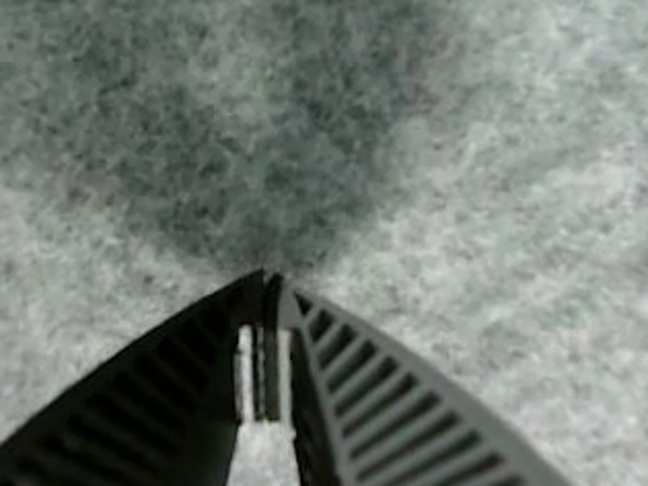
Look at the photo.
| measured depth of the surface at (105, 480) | 9.2cm |
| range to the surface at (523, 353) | 13.7cm |
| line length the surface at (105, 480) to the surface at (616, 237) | 7.6cm |
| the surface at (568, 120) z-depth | 12.5cm |
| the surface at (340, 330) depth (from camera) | 11.2cm |
